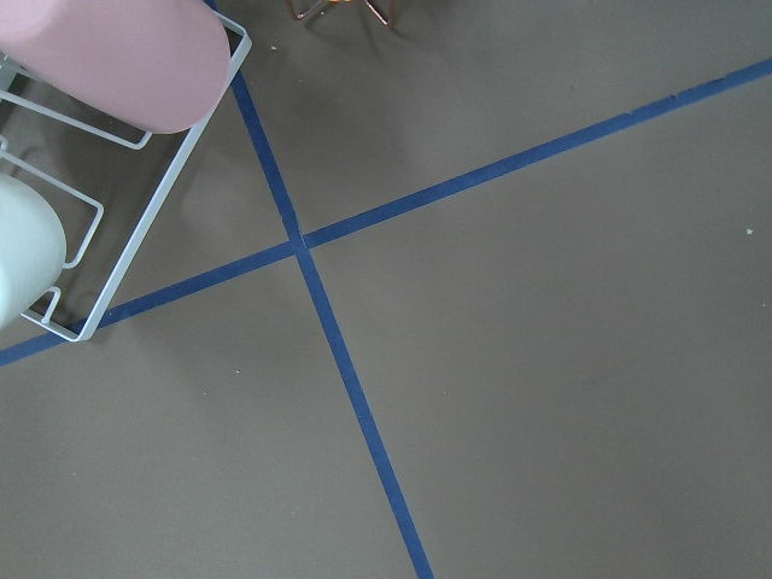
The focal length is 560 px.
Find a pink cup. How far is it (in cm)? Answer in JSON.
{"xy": [146, 60], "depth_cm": 25.3}
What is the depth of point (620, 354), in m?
0.372
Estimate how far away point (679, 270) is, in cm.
37.1
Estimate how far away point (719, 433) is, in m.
0.372
